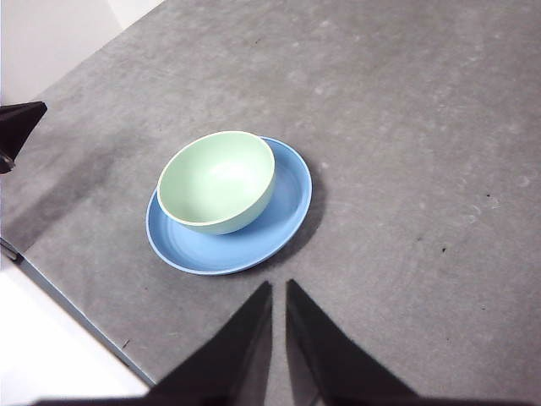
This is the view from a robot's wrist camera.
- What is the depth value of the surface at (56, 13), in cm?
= 126.7
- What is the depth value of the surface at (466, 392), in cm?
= 29.9
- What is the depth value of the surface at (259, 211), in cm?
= 39.7
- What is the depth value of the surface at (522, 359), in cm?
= 30.3
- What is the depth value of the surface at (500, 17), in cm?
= 56.3
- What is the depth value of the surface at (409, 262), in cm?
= 37.0
